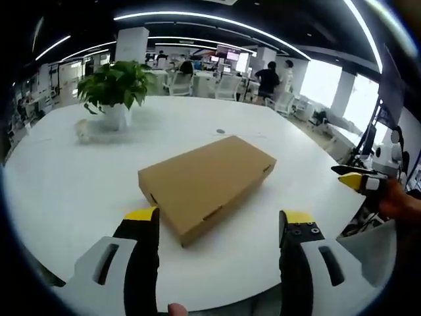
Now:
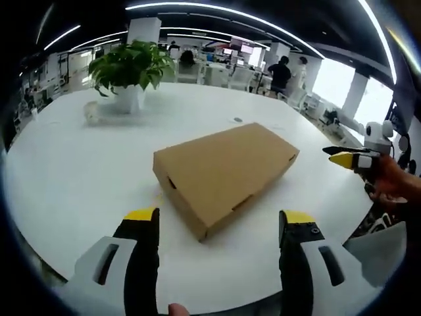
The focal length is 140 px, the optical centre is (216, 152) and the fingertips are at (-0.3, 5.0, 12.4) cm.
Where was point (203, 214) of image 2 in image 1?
[179, 223]
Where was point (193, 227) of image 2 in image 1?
[175, 233]
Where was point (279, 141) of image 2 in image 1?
[256, 153]
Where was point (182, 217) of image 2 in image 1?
[166, 224]
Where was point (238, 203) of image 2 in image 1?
[209, 213]
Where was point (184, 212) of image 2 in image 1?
[166, 221]
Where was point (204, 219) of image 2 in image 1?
[179, 228]
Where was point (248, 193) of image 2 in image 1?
[219, 205]
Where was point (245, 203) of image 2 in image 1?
[215, 214]
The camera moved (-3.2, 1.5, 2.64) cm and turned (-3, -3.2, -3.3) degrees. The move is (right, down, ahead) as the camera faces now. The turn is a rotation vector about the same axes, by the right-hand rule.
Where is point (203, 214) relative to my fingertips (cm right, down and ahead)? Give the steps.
In image 1: (179, 223)
Lens distortion: too large to triangulate
Depth ~ 15.5 cm
Right of the camera ~ -1.5 cm
Down from the camera ~ 7.3 cm
Offset = (right, down, depth) - fingertips = (-1.5, 7.3, 15.5) - (-0.3, 5.0, 12.4) = (-1.2, 2.3, 3.1) cm
Between the fingers? no
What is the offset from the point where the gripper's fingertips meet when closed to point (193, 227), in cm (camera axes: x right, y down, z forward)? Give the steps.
In image 1: (175, 233)
Lens distortion: too large to triangulate
Depth ~ 18.3 cm
Right of the camera ~ -3.4 cm
Down from the camera ~ 11.0 cm
Offset = (right, down, depth) - fingertips = (-3.4, 11.0, 18.3) - (-0.3, 5.0, 12.4) = (-3.1, 6.0, 5.9) cm
Between the fingers? no
